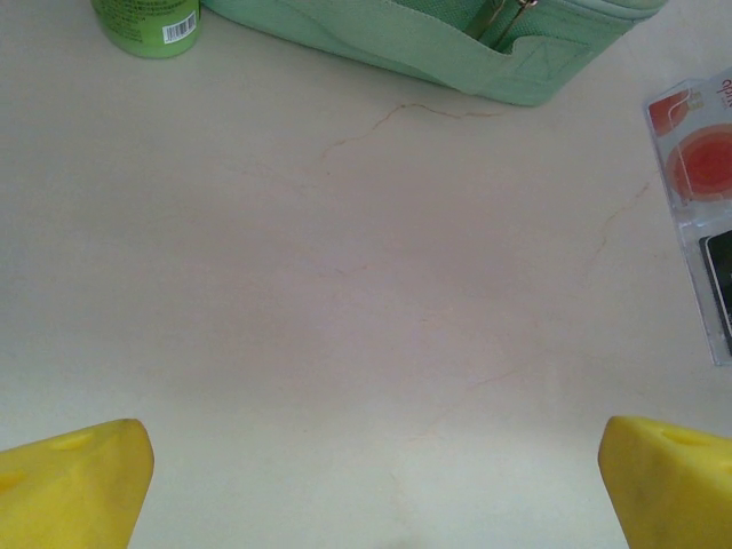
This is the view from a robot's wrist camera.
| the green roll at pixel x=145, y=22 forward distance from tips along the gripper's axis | 6.4 inches |
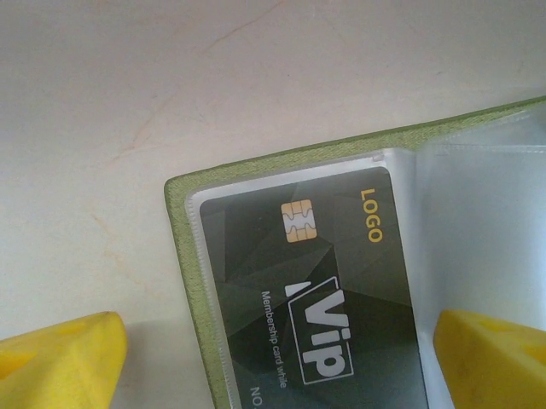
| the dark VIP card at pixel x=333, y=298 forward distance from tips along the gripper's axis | 0.4 inches |
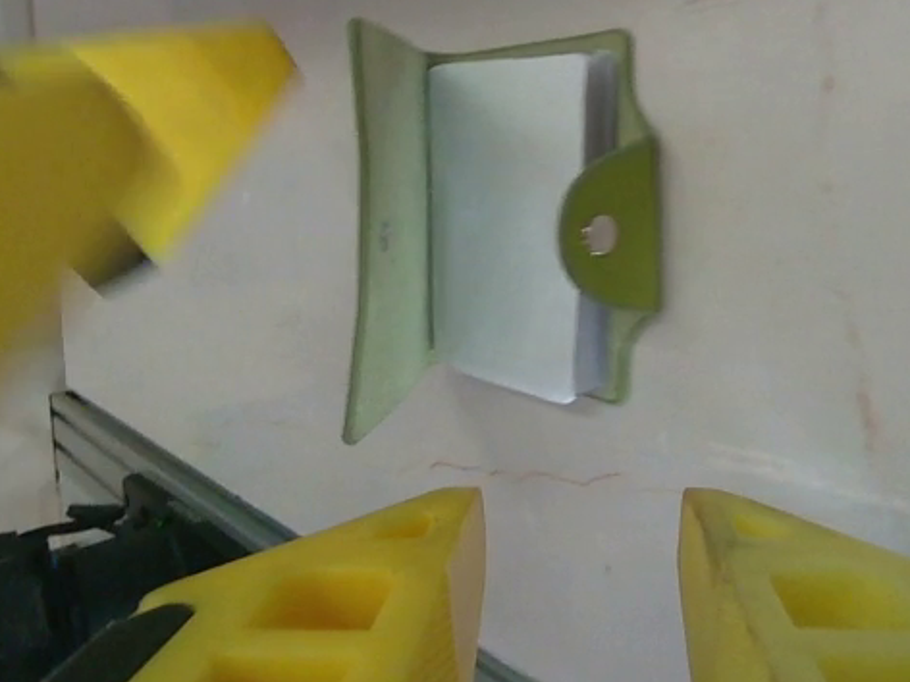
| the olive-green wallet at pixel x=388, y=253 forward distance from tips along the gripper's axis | 5.2 inches |
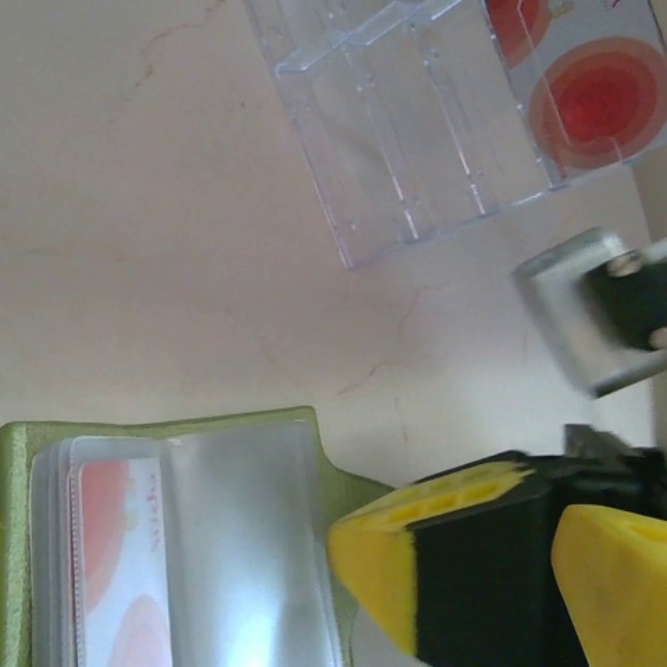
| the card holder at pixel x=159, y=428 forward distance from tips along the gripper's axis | 3.0 inches |
